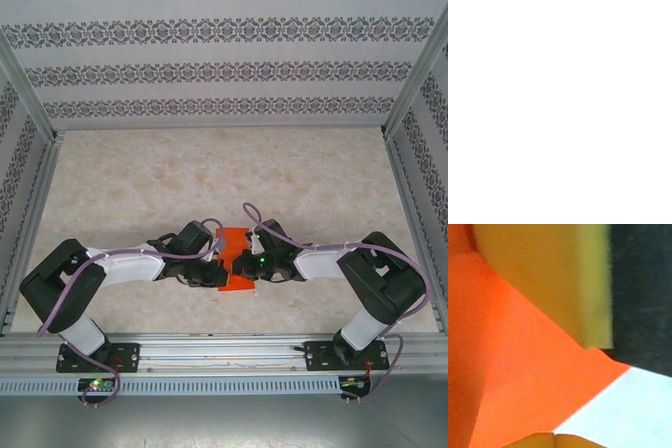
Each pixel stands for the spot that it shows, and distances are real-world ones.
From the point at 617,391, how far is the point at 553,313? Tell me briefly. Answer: Approximately 7.4 cm.
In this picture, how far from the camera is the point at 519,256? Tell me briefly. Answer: 8.4 cm from the camera.
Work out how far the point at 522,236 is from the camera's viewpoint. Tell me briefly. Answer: 8.0 cm.
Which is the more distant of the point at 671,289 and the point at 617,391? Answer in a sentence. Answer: My answer is the point at 617,391.
